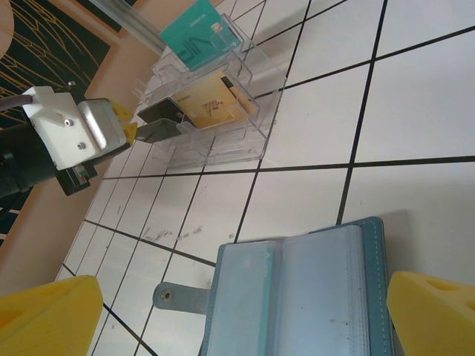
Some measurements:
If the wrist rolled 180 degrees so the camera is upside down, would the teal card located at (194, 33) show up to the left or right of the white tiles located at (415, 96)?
right
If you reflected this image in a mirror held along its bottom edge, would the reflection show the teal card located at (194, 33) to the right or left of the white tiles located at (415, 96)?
left
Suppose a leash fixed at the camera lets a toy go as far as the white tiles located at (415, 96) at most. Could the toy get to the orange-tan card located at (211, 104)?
no
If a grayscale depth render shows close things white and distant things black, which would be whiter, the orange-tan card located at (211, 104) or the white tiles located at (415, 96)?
the white tiles
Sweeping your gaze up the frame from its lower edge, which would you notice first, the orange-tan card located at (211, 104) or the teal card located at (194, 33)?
the orange-tan card
